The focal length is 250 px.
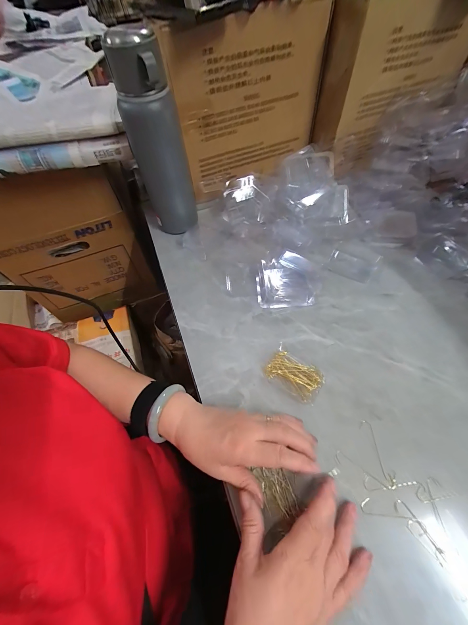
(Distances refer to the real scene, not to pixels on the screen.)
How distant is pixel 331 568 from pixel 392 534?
0.08 metres

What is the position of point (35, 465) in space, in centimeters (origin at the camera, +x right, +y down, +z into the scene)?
(-14.4, 11.0, 18.2)

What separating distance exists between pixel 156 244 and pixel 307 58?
0.42 meters

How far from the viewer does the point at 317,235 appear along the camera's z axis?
18.55 inches

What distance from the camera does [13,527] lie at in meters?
0.16

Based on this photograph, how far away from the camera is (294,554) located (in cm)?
21.3

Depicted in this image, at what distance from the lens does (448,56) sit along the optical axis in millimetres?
474

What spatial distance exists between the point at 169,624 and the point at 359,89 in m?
0.82

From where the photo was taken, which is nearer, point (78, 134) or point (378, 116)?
point (78, 134)

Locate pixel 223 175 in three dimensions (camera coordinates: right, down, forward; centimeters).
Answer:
(-2.2, -29.6, 54.5)

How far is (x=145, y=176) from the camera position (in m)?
0.45

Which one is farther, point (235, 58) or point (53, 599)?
point (235, 58)

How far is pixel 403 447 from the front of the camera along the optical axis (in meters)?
0.29

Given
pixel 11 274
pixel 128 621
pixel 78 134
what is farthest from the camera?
pixel 11 274

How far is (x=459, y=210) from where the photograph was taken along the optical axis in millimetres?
501

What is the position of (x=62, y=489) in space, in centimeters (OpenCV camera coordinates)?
(-12.8, 13.2, 18.8)

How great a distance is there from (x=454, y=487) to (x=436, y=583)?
0.09 metres

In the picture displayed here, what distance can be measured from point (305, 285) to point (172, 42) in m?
0.41

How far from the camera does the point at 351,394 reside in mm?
329

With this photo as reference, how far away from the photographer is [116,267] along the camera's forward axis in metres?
0.71

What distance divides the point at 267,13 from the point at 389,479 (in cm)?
63.6

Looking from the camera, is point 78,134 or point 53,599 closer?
point 53,599

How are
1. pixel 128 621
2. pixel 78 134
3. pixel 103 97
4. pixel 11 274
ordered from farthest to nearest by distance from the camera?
pixel 11 274 → pixel 103 97 → pixel 78 134 → pixel 128 621
